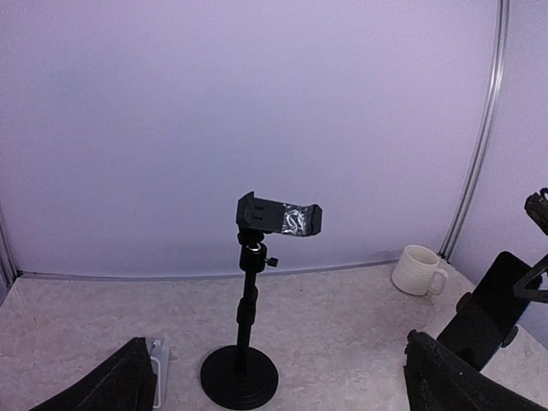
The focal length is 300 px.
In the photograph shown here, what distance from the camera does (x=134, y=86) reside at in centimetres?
44.8

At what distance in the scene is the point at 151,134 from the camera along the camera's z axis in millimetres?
490

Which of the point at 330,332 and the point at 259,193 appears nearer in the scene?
the point at 330,332

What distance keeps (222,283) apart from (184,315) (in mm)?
118

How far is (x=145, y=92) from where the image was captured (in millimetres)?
459

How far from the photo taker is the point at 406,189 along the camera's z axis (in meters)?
0.716

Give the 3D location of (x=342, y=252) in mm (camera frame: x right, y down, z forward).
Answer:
(168, 113, 729)

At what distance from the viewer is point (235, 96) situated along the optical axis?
1.671 feet

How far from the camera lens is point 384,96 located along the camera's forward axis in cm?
59.3

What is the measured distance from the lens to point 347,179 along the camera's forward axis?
2.124ft

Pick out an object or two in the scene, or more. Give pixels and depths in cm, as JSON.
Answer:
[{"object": "white mug", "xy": [417, 270], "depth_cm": 61.3}]

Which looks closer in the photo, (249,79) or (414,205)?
(249,79)

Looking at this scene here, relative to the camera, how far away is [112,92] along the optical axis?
0.439 metres

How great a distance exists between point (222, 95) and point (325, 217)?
1.136 ft

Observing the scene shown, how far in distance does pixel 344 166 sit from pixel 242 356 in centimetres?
43.3

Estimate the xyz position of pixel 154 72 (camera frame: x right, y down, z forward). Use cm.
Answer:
(-20.3, -22.6, 45.0)

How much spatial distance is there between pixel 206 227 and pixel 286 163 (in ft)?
0.662

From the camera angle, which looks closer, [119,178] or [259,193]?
[119,178]
